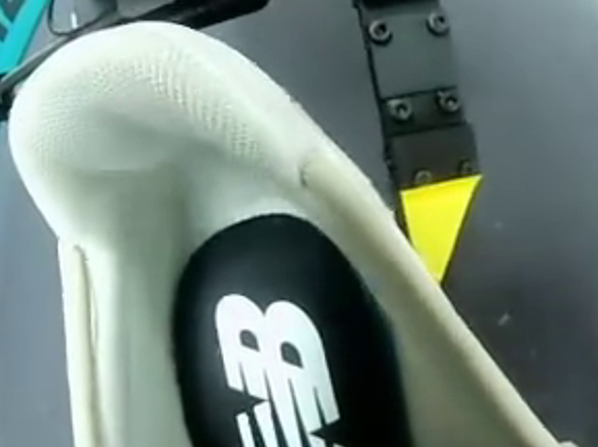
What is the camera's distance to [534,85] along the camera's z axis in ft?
0.537

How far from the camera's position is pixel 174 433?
11.2 centimetres

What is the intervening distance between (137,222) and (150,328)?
0.029m

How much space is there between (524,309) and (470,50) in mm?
119

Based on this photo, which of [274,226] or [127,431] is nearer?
[127,431]

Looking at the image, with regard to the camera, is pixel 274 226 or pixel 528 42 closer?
pixel 274 226

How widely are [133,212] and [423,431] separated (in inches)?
3.65

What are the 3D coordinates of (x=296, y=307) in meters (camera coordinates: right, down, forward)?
(-0.001, 0.023, 0.121)

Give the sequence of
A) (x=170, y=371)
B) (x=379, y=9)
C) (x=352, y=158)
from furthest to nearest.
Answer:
1. (x=352, y=158)
2. (x=170, y=371)
3. (x=379, y=9)

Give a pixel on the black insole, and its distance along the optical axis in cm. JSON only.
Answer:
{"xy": [280, 379], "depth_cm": 11.7}

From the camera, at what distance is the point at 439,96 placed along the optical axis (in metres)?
0.098

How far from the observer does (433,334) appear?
0.081 metres

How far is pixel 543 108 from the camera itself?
0.521 ft

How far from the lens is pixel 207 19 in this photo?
0.368ft

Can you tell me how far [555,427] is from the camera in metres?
0.116

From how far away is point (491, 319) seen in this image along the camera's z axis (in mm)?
135

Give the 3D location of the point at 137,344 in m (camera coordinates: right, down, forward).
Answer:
(-0.045, 0.030, 0.110)

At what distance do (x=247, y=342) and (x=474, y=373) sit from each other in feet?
0.218
